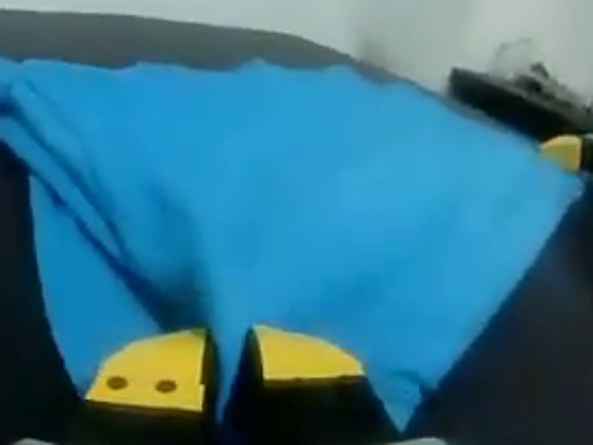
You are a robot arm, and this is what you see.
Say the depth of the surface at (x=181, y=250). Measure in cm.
15.2 centimeters
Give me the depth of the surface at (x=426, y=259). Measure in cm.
19.6 centimeters
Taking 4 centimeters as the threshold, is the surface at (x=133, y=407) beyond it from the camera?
Yes
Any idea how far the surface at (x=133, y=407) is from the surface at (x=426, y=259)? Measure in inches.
5.8 inches
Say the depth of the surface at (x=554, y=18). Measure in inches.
68.4 inches
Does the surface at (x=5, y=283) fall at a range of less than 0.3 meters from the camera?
Yes
